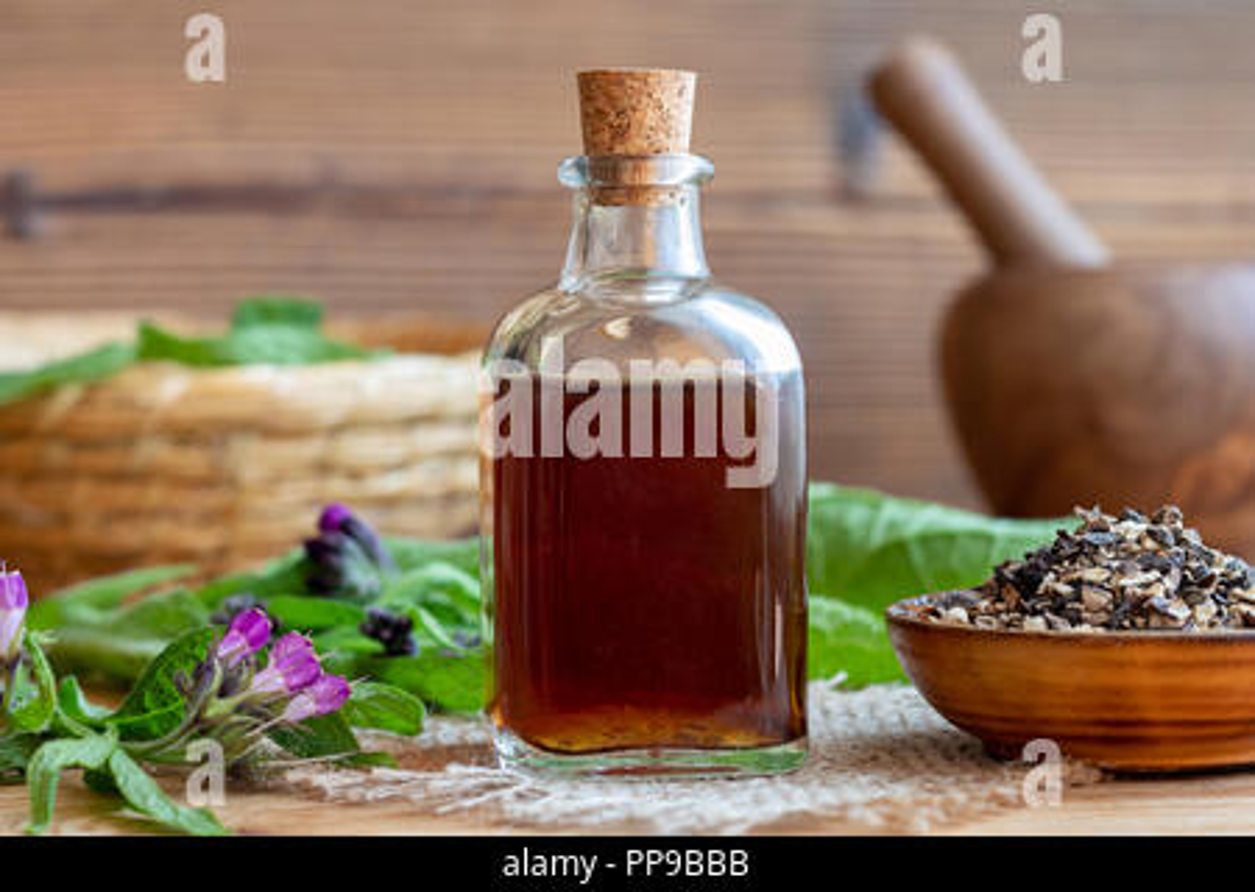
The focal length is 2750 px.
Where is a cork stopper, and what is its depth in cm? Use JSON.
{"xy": [637, 112], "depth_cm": 49.7}
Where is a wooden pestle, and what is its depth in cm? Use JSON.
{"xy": [980, 160], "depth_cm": 83.8}
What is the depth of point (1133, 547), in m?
0.501
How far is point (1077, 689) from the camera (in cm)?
47.0
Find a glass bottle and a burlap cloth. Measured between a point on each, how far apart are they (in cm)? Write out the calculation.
Glass bottle: at (642, 483), depth: about 48.2 cm
Burlap cloth: at (835, 784), depth: about 47.9 cm
Difference across the image: about 6.2 cm
Depth difference = 48.2 - 47.9 = 0.3 cm
Distance = sqrt(difference across the image^2 + depth difference^2) = sqrt(6.2^2 + 0.3^2) = 6.2 cm
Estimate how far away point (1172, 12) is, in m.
1.012
